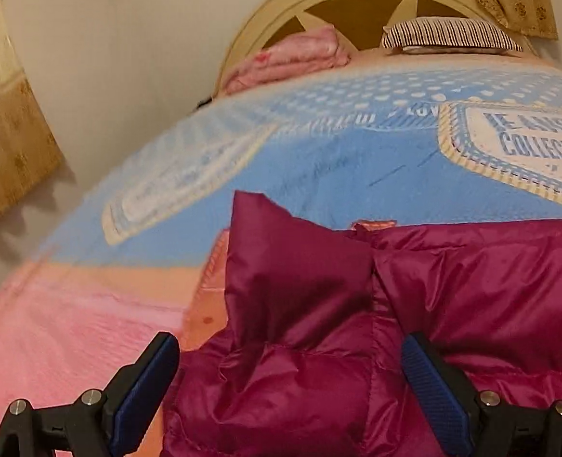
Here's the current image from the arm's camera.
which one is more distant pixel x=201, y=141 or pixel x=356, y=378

pixel x=201, y=141

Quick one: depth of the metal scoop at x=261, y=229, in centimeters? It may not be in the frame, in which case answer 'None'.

None

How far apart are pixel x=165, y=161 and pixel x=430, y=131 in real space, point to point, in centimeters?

50.1

